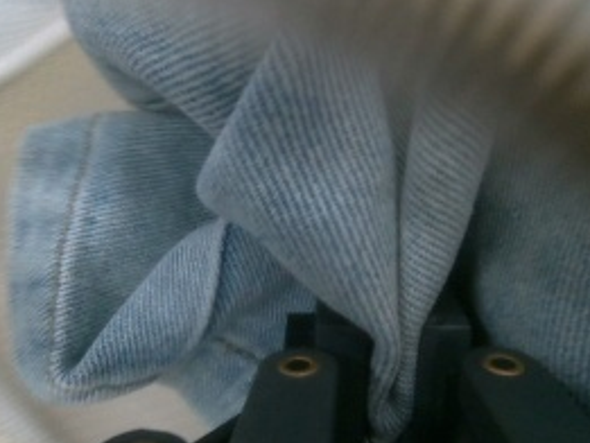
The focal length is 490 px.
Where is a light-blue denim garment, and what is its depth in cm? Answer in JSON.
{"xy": [283, 188], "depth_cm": 7.4}
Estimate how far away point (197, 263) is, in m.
0.10
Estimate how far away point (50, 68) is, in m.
0.19
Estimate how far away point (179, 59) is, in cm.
8.6
